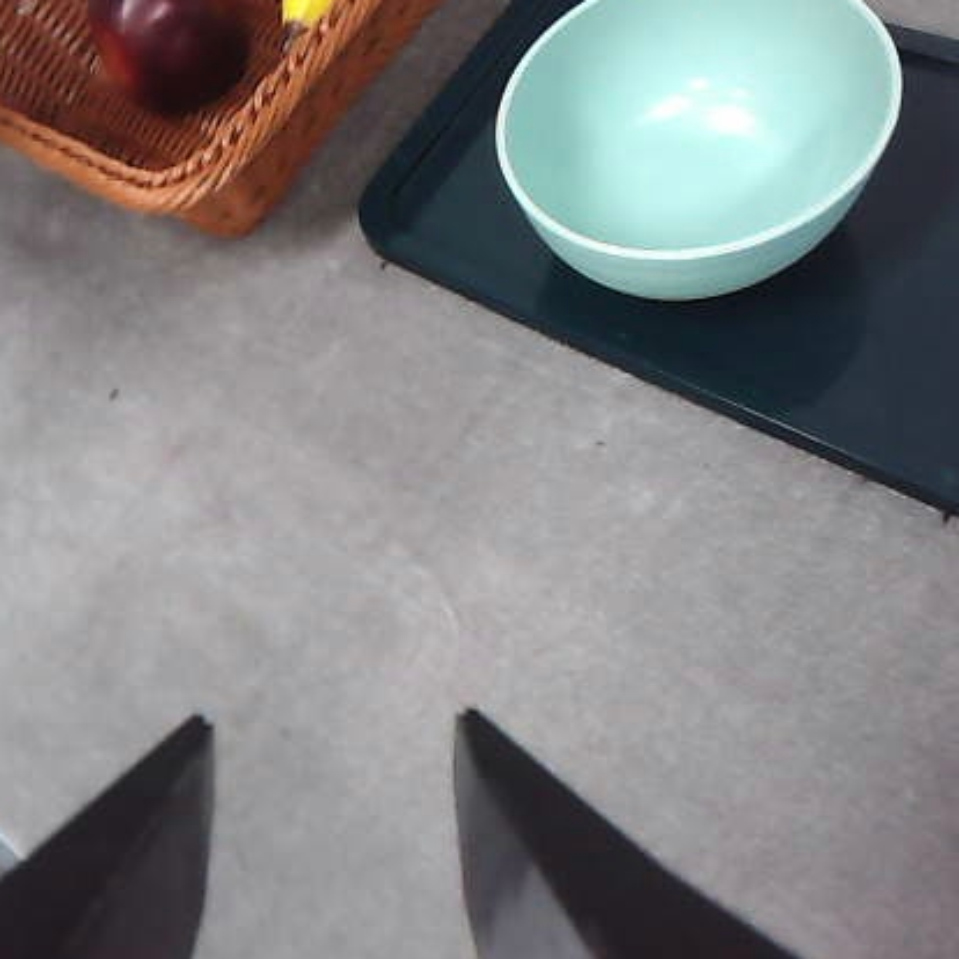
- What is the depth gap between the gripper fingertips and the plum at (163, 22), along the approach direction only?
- About 37.5 cm
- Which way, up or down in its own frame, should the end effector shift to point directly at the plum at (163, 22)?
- Up
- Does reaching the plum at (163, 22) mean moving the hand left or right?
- Left
